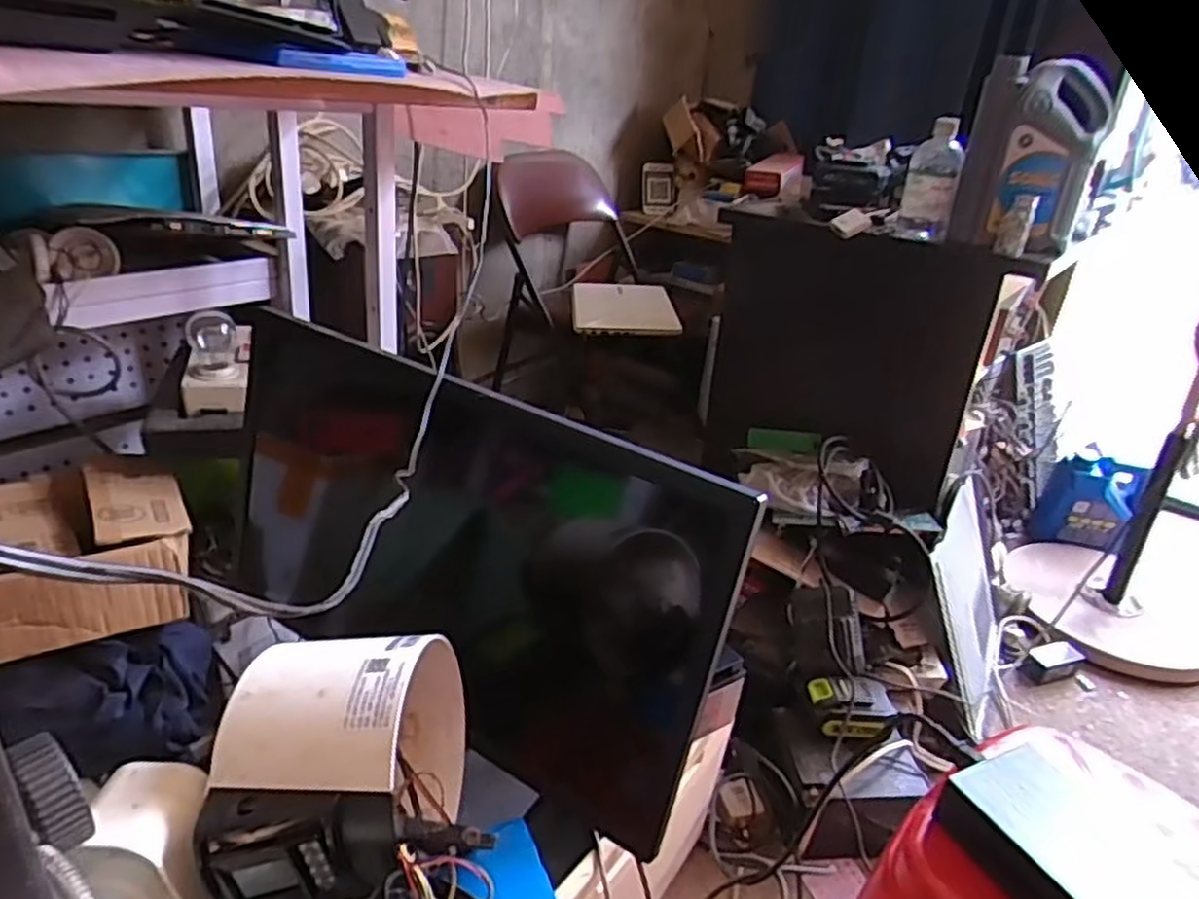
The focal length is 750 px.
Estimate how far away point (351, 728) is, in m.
0.399
